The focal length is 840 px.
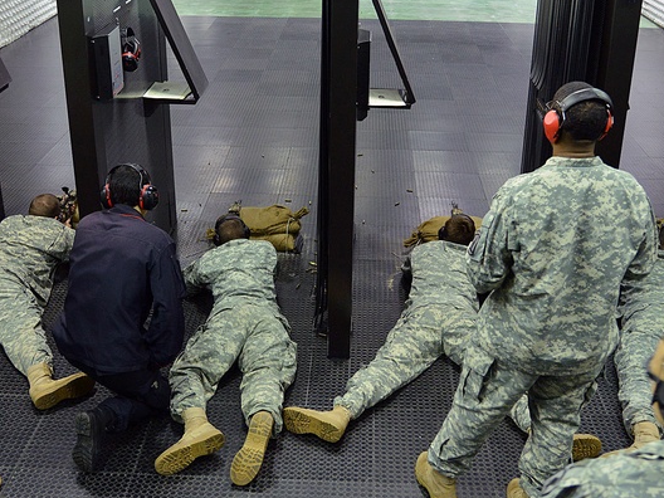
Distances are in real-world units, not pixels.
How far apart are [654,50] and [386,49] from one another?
3.82 m

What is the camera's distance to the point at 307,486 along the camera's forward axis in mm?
3852

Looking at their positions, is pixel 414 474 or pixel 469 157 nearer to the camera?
pixel 414 474

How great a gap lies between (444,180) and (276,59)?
4.30 m

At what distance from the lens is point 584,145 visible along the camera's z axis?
2.94 meters

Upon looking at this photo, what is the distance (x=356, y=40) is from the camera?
4.02 metres

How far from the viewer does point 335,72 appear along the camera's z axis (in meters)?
4.08

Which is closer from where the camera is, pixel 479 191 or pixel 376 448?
pixel 376 448

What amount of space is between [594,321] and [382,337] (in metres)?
2.03

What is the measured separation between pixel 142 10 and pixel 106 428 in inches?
115

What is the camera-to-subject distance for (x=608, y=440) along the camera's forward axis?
13.6 ft

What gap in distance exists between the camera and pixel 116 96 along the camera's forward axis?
16.5ft

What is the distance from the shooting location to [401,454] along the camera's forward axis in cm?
404

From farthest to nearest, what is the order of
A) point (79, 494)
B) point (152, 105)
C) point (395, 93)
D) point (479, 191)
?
point (479, 191)
point (152, 105)
point (395, 93)
point (79, 494)

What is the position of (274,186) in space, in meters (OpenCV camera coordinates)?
(-0.48, -0.52, 6.99)

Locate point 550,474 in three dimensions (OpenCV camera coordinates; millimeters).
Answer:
(871, 897, 3385)

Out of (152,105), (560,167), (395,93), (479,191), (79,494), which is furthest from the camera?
(479,191)

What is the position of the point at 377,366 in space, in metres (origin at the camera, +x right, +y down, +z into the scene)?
(0.24, 0.60, 4.34)

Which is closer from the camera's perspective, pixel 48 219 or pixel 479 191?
pixel 48 219

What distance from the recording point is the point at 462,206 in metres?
6.68

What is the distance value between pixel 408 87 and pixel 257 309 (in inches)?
59.7

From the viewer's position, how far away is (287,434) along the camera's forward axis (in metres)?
4.15

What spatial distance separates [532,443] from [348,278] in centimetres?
149
